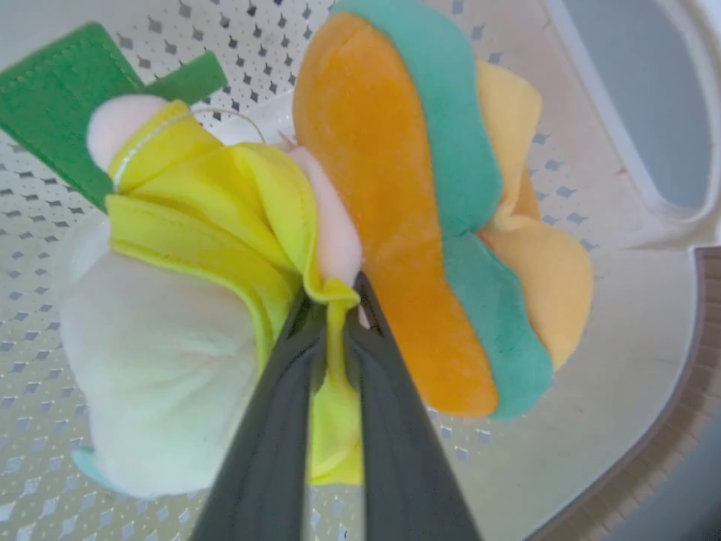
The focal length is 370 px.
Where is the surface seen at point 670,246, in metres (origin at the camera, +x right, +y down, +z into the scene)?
(0.106, -0.008, 0.127)

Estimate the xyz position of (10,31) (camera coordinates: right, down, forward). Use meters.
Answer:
(-0.110, -0.075, 0.102)

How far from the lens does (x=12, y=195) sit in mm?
166

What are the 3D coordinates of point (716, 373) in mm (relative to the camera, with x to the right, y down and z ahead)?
(114, 33, 119)

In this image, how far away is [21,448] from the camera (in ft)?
0.527

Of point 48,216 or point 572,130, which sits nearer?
point 572,130

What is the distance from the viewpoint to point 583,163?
0.145 meters

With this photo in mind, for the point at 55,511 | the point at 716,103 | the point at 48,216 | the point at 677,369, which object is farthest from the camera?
the point at 48,216

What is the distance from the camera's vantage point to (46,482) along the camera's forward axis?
16.2 centimetres

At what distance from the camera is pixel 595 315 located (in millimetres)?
158

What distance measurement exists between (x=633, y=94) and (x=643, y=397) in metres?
0.252

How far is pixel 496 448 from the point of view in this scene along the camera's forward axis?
6.24 inches

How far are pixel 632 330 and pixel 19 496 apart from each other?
0.264m

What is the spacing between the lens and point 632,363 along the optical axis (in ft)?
0.459

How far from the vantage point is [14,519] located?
0.142 metres

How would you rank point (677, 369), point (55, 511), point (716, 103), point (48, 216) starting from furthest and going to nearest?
point (48, 216), point (55, 511), point (677, 369), point (716, 103)

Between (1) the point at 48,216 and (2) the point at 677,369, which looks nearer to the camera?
(2) the point at 677,369

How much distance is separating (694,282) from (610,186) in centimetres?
4.2

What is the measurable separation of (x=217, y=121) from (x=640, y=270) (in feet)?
0.711

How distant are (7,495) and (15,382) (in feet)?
0.175

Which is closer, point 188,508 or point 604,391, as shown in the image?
point 604,391

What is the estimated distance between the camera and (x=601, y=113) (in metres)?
0.130

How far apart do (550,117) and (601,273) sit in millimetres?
67
